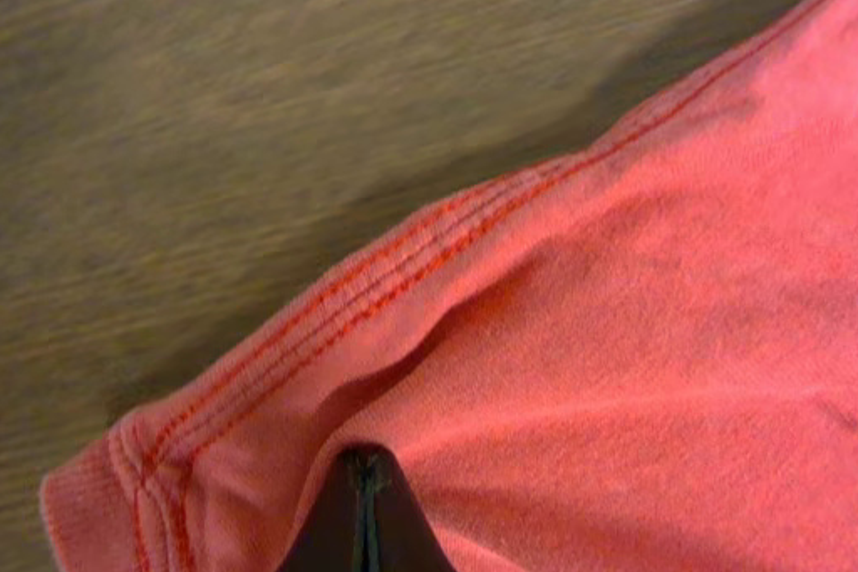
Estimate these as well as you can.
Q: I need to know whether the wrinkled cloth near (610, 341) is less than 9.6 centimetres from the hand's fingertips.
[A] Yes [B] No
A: [A]
